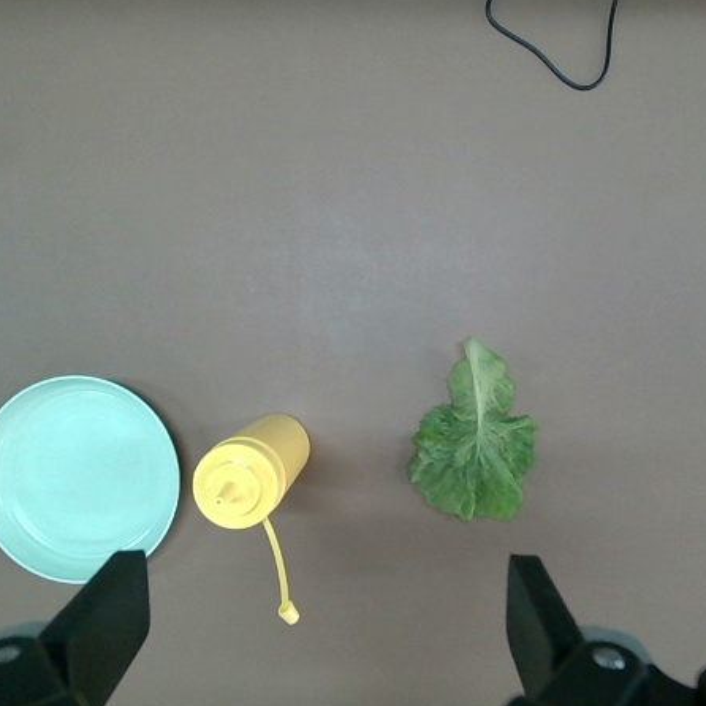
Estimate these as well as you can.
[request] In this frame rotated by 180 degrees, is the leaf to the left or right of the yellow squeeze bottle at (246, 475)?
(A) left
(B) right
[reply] A
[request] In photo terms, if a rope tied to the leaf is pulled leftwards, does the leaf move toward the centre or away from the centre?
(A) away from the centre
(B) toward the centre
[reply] B
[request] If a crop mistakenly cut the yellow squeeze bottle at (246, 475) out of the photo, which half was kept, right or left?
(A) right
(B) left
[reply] A
